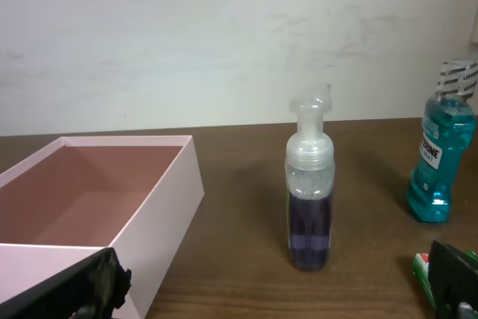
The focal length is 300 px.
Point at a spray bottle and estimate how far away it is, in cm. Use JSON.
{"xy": [310, 168], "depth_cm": 23.9}
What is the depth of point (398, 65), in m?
0.556
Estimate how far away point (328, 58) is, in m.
0.558
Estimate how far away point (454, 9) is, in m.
0.501
